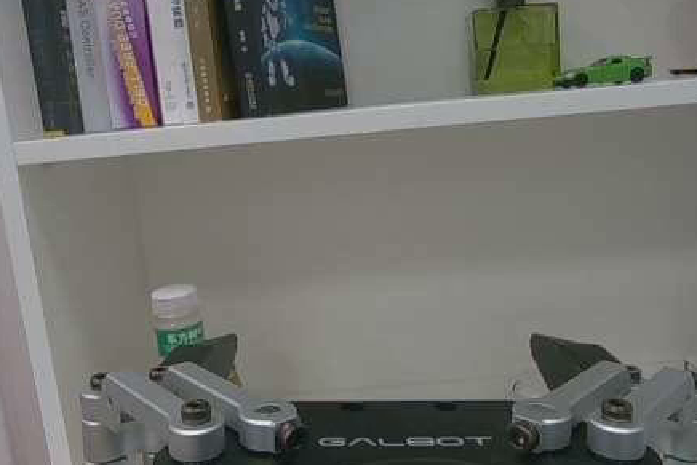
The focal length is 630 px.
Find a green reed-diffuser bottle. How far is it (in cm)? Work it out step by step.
Location: (515, 34)
Edges: (472, 35), (558, 35)
Apparent size = 558 − 472 = 86 px
True size ≈ 8.9 cm
Depth = focal length × true size ÷ apparent size = 630 × 8.9 ÷ 86 = 65.2 cm
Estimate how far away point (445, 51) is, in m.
0.700
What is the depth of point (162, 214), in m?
0.734
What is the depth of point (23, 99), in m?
0.508
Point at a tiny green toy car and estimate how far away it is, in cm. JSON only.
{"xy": [617, 69], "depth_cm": 45.6}
